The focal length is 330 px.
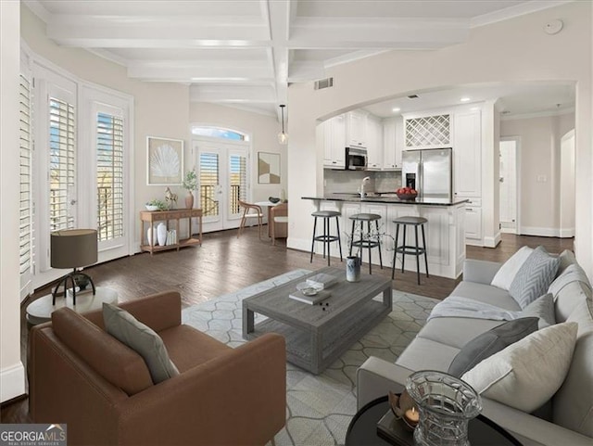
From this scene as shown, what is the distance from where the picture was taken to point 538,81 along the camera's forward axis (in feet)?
12.2

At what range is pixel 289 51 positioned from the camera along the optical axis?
4867 mm

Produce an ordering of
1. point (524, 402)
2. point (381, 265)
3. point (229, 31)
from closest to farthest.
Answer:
1. point (524, 402)
2. point (229, 31)
3. point (381, 265)

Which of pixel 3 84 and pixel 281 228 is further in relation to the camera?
pixel 281 228

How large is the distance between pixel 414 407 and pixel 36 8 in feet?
17.1

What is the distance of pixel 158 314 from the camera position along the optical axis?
196 cm

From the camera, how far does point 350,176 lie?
804 cm

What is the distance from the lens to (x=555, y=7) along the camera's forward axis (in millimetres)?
3547

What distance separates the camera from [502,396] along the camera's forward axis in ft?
3.40

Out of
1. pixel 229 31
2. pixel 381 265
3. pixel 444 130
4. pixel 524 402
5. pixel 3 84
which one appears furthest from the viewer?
pixel 444 130

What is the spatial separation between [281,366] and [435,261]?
3.70m

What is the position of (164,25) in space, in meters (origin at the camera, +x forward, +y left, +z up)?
(3.98, 1.57, 2.35)

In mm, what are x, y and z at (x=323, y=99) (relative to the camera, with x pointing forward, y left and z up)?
(5633, -460, 2074)

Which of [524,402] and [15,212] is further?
[15,212]

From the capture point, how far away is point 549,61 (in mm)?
3625

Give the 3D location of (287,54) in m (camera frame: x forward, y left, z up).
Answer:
(4.68, 0.12, 2.36)

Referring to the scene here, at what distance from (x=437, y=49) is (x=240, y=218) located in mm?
6257

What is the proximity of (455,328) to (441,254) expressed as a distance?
9.36ft

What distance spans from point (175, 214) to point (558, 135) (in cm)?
816

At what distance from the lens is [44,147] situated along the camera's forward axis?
4020 mm

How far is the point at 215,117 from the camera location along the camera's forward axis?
814cm

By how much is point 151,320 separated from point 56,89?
12.7ft

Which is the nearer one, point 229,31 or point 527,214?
point 229,31
